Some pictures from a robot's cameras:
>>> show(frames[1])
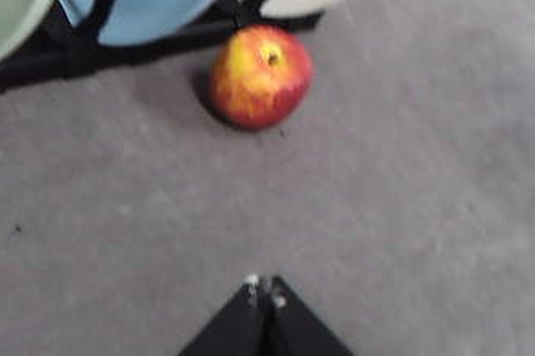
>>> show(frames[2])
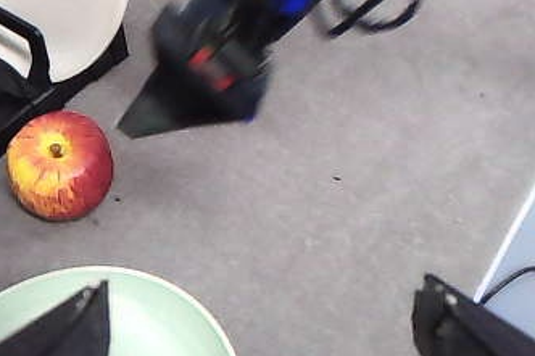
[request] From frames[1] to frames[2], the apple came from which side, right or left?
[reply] Right.
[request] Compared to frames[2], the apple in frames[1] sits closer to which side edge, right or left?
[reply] Right.
